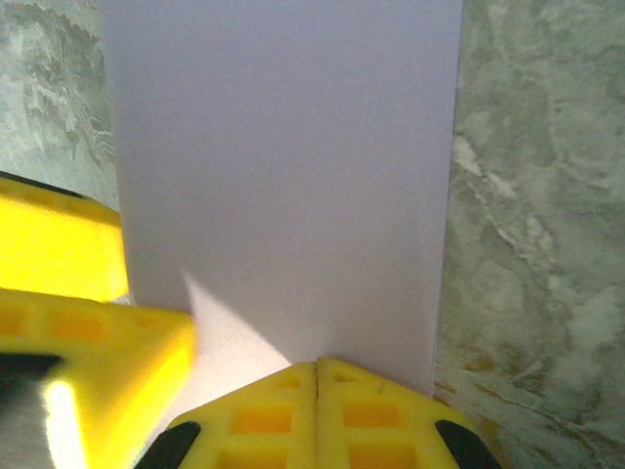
### Along the viewing direction, how far away is the point at (x=42, y=360) in cm? Roughly is fine.
6 cm

### What's the distance from my viewpoint to the point at (x=226, y=281) in cm? Roughly is fine.
11 cm

### hey which is further back, the point at (x=300, y=261) or the point at (x=440, y=229)
the point at (x=300, y=261)

### Checking: how far is the point at (x=188, y=430) from my camera right now in cm? Roughly is fine.
6 cm

### Let me know whether the point at (x=369, y=38) is farther from the camera than 14 cm.
nope

### From this vantage point, how far off is the point at (x=276, y=30) in cm? Roughly is fine.
8 cm

